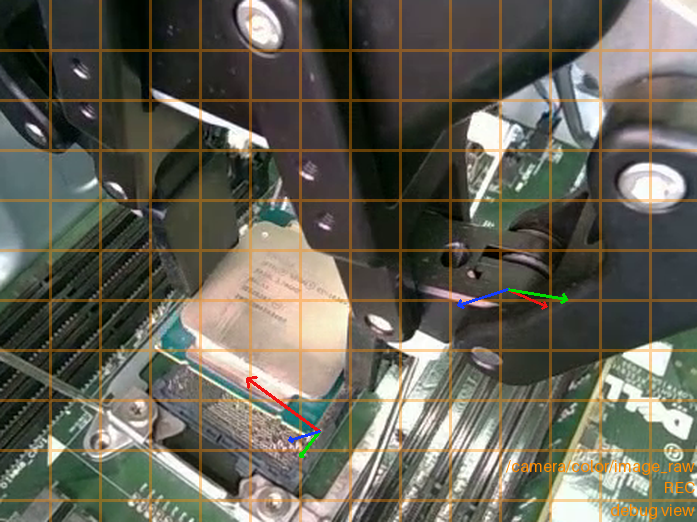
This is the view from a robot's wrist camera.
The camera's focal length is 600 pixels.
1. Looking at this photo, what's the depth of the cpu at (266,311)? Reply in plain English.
Somewhere near 146mm.
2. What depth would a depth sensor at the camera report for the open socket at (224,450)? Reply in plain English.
About 164mm from the camera.
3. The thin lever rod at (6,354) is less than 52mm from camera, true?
No.
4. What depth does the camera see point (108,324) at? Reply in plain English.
Point (108,324) sits about 181mm away.
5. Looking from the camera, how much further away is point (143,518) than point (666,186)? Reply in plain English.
by 92mm
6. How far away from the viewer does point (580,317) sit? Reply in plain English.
It's about 85mm away.
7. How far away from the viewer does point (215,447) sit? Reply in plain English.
165mm or so.
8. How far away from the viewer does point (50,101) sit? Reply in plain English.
Around 106mm.
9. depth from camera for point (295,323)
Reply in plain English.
Around 144mm.
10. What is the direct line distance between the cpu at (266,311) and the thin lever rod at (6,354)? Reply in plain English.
Best guess: 58mm.
